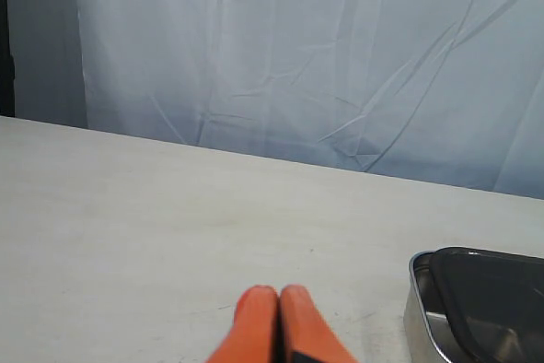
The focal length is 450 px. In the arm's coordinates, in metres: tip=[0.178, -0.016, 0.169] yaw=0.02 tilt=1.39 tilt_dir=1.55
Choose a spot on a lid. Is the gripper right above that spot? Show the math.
Lid: pixel (506, 301)
Spot straight below the gripper: below the image
Error right in the image: about 0.214 m
Error up in the image: about 0.184 m
Image right, in the arm's axes = (cos(yaw), sin(yaw)) = (cos(0.02), sin(0.02)) = (1.000, 0.020)
Image up, in the arm's axes = (-sin(yaw), cos(yaw)) = (-0.020, 1.000)
Move = error right * image right + error up * image up = 0.214 * (1.000, 0.020) + 0.184 * (-0.020, 1.000) = (0.210, 0.188) m
Target = tip + move = (0.178, -0.016) + (0.210, 0.188) = (0.388, 0.172) m
Distance to move = sqrt(0.210^2 + 0.188^2) = 0.282 m
Lined up (within 0.02 m)? 0.282 >= 0.02, so no
